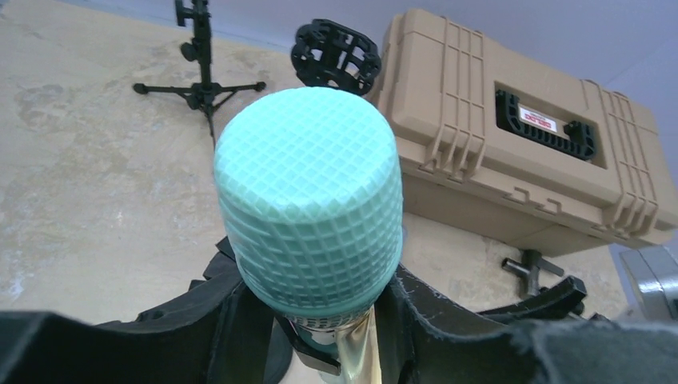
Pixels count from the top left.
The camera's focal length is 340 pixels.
Of the two, point [178, 176] and point [503, 164], the one nearest the camera is point [503, 164].
The estimated depth of point [535, 174] from the camera is 41 cm.
The z-distance from the camera to point [464, 272] is 56 cm.
In the depth comparison of point [105, 340] and point [537, 262], the closer one is point [105, 340].
Point [105, 340] and point [537, 262] are 66 cm apart.
In this image, the depth of point [610, 162] is roughly 44 cm.
